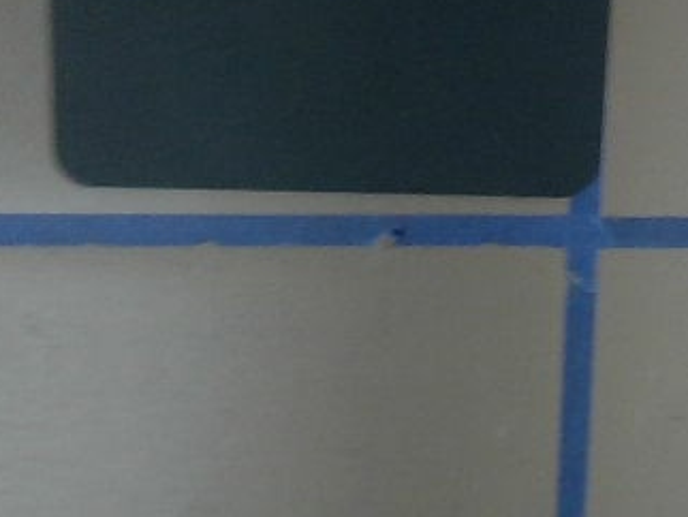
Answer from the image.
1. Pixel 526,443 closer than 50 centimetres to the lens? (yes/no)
yes
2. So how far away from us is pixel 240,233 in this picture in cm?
29.9
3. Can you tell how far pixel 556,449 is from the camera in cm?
30.4
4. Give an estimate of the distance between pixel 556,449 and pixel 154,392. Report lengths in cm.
12.4
